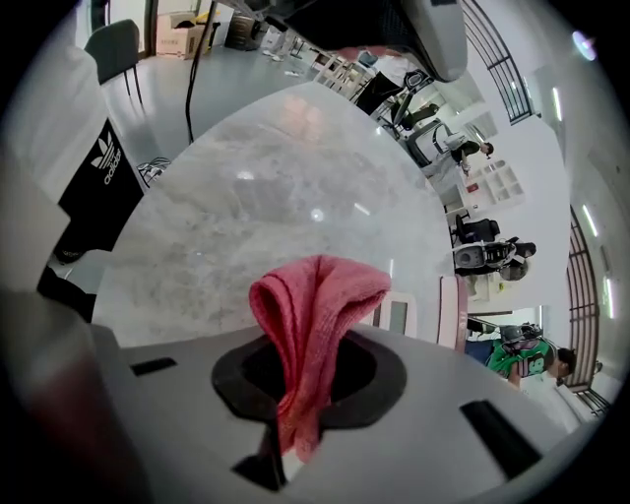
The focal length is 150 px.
<question>Depth reading at the spot at (385, 320)? Give it in metres.</question>
<answer>0.136</answer>
<question>Straight-line distance, the spot at (385, 320) to the spot at (296, 223)? Give it in metres.</question>
<answer>0.134</answer>
<question>what is distance of the spot at (296, 223) to the camera
Give it in metres.</question>
<answer>0.146</answer>
<question>Out of the spot at (419, 327) and the spot at (346, 253), which is closer in?</question>
<answer>spot at (346, 253)</answer>
